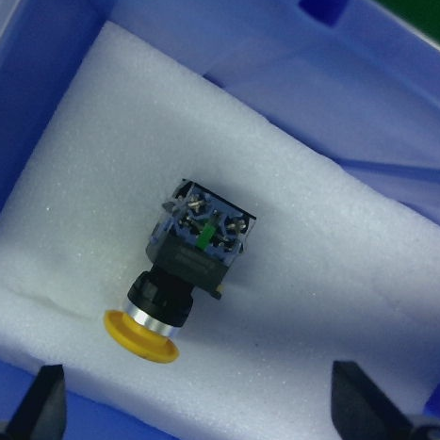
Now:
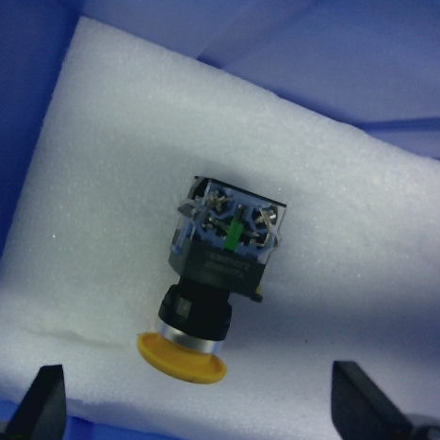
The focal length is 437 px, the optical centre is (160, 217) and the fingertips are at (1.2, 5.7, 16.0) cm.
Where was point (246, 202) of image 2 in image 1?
[222, 208]
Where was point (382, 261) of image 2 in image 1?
[338, 285]
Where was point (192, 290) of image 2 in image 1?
[160, 277]
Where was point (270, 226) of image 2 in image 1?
[239, 234]
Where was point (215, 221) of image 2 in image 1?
[191, 221]
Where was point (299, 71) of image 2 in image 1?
[287, 103]
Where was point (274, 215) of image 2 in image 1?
[245, 225]
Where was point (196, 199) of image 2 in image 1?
[179, 198]
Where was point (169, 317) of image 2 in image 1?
[136, 298]
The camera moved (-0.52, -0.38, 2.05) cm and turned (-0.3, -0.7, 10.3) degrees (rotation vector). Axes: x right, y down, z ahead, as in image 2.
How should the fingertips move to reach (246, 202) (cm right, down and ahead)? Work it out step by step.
Match in image 1: (222, 208)
Lens distortion: small
With the camera's turn undone = (222, 208) rotated by (0.3, 0.7, -10.3) degrees = (225, 194)
Disparity in x = 225 - 246 = -21 px
Pixels from centre = 225 - 160 = 65 px
Depth = (focal length * move right - pixels from centre * move ahead) / disparity = (437 * (-0.52) - 65 * 2.05) / (-21) = (-227.24 - 133.25) / (-21) = -360.49 / (-21) = 17.2 cm
Right of the camera = (x - centre x) * depth / focal length = (246 - 160) * 17.2 / 437 = 3.4 cm
Down from the camera = (y - centre y) * depth / focal length = (202 - 217) * 17.2 / 437 = -0.6 cm
From the fingertips = (right, down, depth) - fingertips = (3.4, -0.6, 17.2) - (1.2, 5.7, 16.0) = (2.2, -6.3, 1.2) cm
Between the fingers? no
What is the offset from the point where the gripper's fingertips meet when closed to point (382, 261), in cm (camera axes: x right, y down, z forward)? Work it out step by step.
Match in image 1: (338, 285)
Lens distortion: small
With the camera's turn undone = (338, 285) rotated by (0.3, 0.7, -10.3) degrees = (353, 249)
Disparity in x = 353 - 382 = -29 px
Pixels from centre = 353 - 160 = 193 px
Depth = (focal length * move right - pixels from centre * move ahead) / disparity = (437 * (-0.52) - 193 * 2.05) / (-29) = (-227.24 - 395.65) / (-29) = -622.89 / (-29) = 21.5 cm
Right of the camera = (x - centre x) * depth / focal length = (382 - 160) * 21.5 / 437 = 10.9 cm
Down from the camera = (y - centre y) * depth / focal length = (261 - 217) * 21.5 / 437 = 2.2 cm
From the fingertips = (right, down, depth) - fingertips = (10.9, 2.2, 21.5) - (1.2, 5.7, 16.0) = (9.7, -3.5, 5.5) cm
Between the fingers? no
